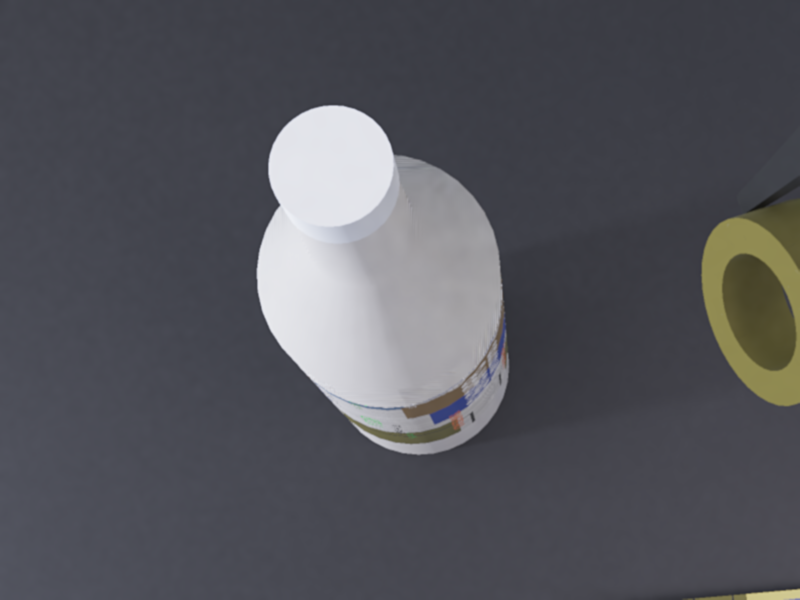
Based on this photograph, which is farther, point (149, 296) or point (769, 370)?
point (149, 296)

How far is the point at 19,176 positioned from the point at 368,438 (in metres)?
0.199

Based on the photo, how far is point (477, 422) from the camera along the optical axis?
62.7 centimetres

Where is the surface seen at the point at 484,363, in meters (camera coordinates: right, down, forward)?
(0.029, 0.022, 0.524)

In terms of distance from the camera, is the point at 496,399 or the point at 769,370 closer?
the point at 769,370

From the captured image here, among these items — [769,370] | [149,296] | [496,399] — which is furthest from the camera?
[149,296]

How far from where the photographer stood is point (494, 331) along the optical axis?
506mm

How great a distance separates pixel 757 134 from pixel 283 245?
0.293 meters

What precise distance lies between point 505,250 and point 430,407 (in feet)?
0.525

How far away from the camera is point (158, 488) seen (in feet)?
2.170

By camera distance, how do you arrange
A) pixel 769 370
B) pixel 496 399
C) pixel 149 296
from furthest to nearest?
1. pixel 149 296
2. pixel 496 399
3. pixel 769 370

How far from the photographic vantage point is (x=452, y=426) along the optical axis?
0.592 m

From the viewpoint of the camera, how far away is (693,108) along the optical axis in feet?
2.216

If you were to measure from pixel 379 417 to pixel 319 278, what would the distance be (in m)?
0.116

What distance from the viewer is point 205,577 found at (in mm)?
652

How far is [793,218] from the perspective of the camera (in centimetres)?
39.0

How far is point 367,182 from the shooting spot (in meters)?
0.367

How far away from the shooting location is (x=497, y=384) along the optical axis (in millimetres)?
603

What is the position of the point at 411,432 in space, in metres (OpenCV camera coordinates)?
(0.004, 0.050, 0.578)

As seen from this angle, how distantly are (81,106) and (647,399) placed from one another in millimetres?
285

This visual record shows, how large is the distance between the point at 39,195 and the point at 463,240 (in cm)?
29.8

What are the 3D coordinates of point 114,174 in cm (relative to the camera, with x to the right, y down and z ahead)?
(-12.8, -5.6, 69.2)
